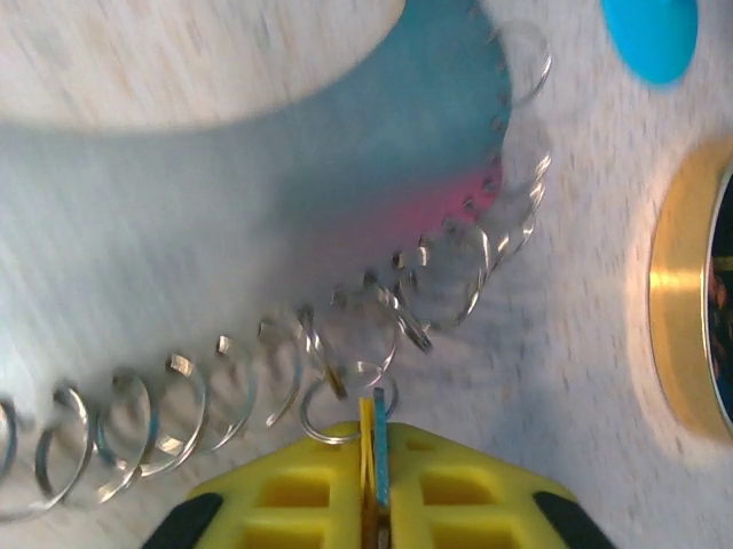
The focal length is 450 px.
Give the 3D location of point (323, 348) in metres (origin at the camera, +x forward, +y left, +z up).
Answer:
(0.112, 0.011, -0.017)

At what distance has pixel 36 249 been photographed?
0.268ft

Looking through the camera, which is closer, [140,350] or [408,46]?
[140,350]

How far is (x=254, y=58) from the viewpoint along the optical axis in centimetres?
10.2

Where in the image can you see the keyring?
[322, 435]

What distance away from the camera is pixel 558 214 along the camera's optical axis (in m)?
0.157

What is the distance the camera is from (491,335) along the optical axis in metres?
0.142

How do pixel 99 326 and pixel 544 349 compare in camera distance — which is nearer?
pixel 99 326

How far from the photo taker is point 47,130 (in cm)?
8.2

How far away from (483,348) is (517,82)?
87mm

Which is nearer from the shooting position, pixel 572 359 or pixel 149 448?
pixel 149 448

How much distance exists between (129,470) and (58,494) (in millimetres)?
12

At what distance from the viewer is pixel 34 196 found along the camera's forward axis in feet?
0.267

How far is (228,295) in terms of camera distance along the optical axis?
0.327 ft

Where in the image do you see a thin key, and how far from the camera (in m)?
(378,458), 0.070 m

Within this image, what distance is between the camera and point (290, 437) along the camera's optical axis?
108mm

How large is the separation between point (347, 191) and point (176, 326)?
5.2 cm

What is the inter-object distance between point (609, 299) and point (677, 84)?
0.351ft

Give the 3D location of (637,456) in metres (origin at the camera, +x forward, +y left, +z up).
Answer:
(0.187, -0.113, -0.075)
